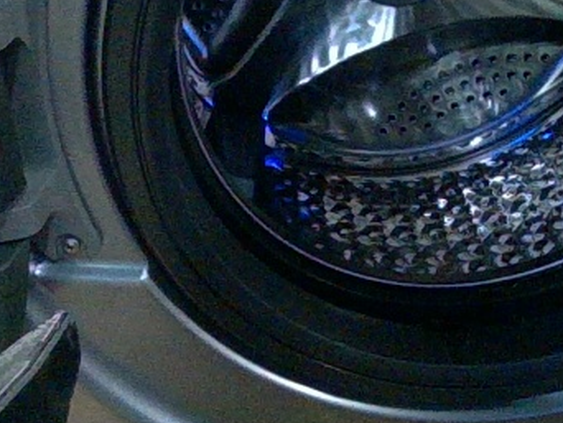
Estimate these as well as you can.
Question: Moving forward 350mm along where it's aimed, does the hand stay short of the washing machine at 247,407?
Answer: No.

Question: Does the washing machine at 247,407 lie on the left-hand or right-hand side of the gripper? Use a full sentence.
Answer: Relative to the gripper, the washing machine at 247,407 is on the left.

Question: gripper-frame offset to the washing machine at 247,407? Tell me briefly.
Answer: Move the gripper 28mm left, 235mm down and 211mm forward.

